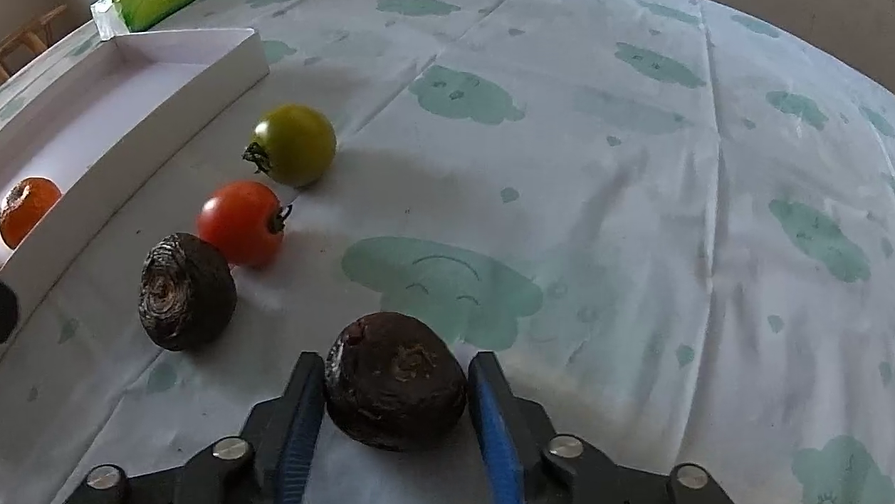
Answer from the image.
Looking at the picture, what's the actual width of the small brown round fruit at (396, 384)? In cm, please. Answer in a sentence. -> The real width of the small brown round fruit at (396, 384) is roughly 3.5 cm.
The tray or the small brown round fruit at (396, 384), which one's closer? Answer in a sentence. -> Between the small brown round fruit at (396, 384) and the tray, the lens is nearest to the small brown round fruit.
